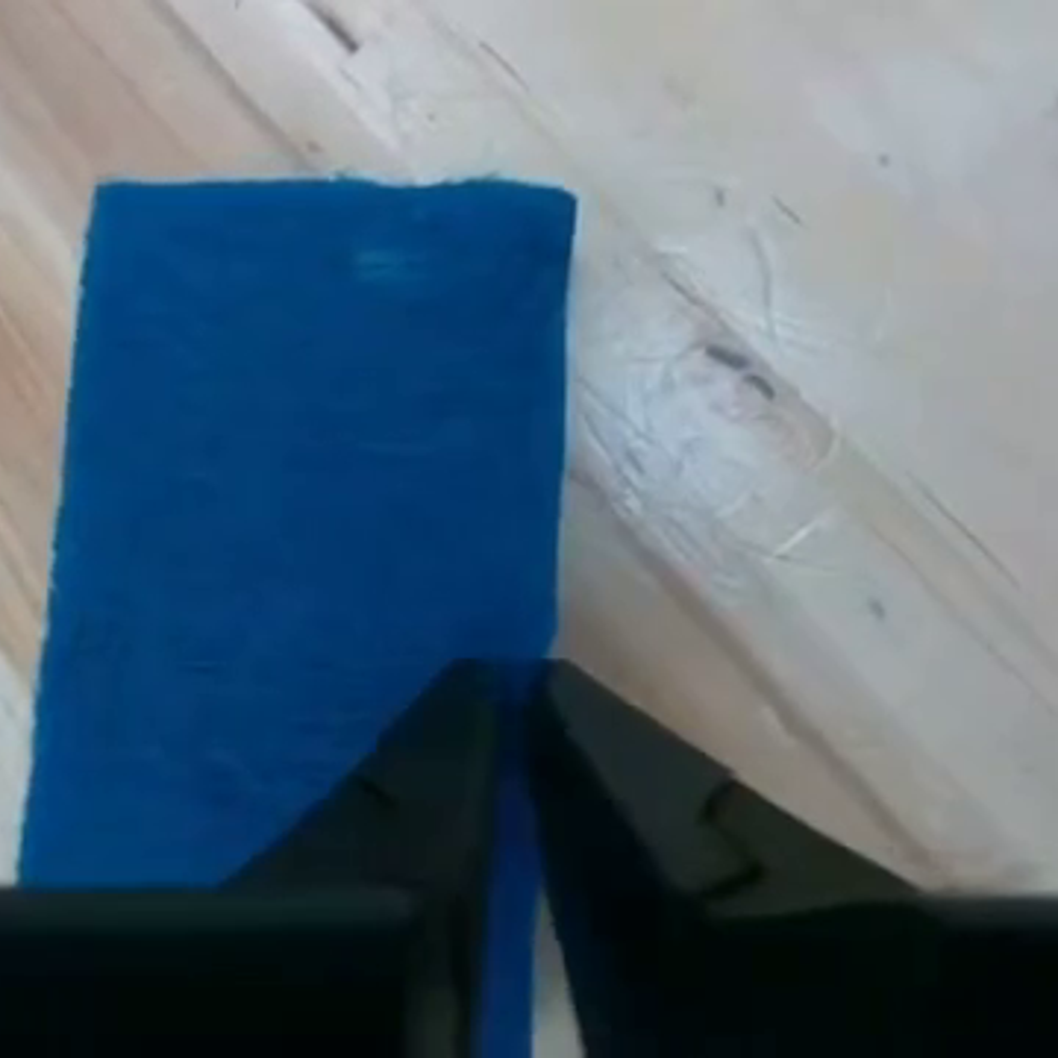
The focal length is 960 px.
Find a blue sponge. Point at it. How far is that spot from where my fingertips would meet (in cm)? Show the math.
Where the fingertips would meet: pixel (518, 698), depth: about 10.9 cm
Blue sponge: pixel (310, 515), depth: about 11.2 cm
Ahead = object depth - fingertip depth = 11.2 - 10.9 = 0.3 cm
Right of the fingertips: about -2.4 cm
Down from the fingertips: about -2.1 cm
Distance = sqrt(ahead^2 + right^2 + down^2) = sqrt(0.3^2 + (-2.4)^2 + (-2.1)^2) = 3.2 cm
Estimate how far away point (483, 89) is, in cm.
13.0
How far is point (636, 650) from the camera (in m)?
0.12
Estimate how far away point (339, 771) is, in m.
0.11
